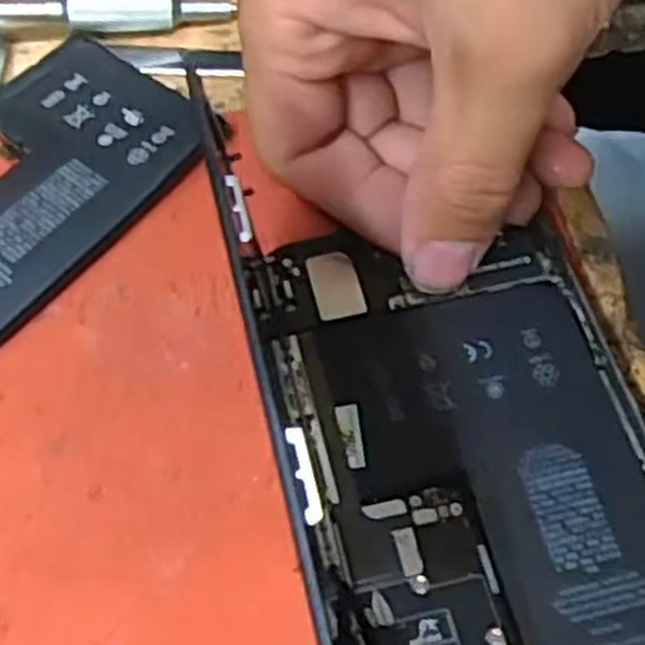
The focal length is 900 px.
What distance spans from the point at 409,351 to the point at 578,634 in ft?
0.232

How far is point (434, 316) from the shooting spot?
0.221m

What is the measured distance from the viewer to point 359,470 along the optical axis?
20.2 cm

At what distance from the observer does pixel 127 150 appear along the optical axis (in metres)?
0.243

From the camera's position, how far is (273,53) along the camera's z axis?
0.200m

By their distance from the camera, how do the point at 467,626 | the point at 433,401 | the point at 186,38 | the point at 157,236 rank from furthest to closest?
the point at 186,38 > the point at 157,236 > the point at 433,401 > the point at 467,626

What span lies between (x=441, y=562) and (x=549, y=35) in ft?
0.360

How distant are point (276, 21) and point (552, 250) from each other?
3.56 inches

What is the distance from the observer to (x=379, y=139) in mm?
229

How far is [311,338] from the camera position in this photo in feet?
0.715

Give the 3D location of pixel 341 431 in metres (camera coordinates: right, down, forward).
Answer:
(0.004, 0.025, 0.207)

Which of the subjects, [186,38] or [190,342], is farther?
[186,38]

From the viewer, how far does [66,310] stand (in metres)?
0.226

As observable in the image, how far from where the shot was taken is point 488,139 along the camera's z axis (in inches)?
7.50

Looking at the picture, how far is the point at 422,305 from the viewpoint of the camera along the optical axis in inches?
8.79

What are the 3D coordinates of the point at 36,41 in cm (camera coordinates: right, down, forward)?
(-9.0, -8.9, 27.9)

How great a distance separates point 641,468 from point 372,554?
63mm

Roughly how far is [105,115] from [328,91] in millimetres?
76

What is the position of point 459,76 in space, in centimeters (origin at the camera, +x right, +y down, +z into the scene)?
(2.9, -5.1, 18.6)

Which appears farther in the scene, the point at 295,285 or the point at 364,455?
the point at 295,285

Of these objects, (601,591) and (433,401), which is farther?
(433,401)

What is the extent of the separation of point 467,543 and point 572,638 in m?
0.027

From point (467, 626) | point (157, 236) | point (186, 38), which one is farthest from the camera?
point (186, 38)
